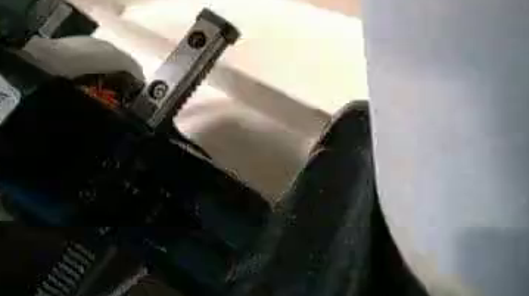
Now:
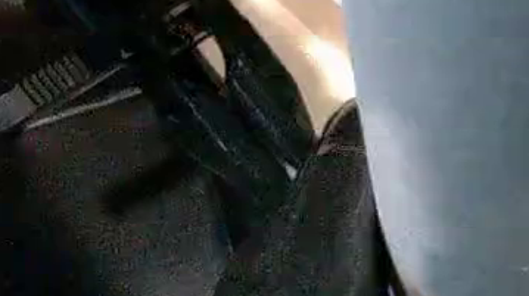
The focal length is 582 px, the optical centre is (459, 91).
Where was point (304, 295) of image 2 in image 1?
on the gripper
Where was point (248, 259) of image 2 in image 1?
on the gripper
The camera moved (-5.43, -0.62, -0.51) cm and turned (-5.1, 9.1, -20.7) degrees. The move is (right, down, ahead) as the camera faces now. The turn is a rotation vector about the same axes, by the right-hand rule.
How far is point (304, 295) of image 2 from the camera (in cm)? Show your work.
Same point in image 1: it moves with the camera, so can't triangulate
Estimated depth ~ 6.2 cm
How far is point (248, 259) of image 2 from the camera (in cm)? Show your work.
Same point in image 1: it moves with the camera, so can't triangulate
Estimated depth ~ 6.7 cm
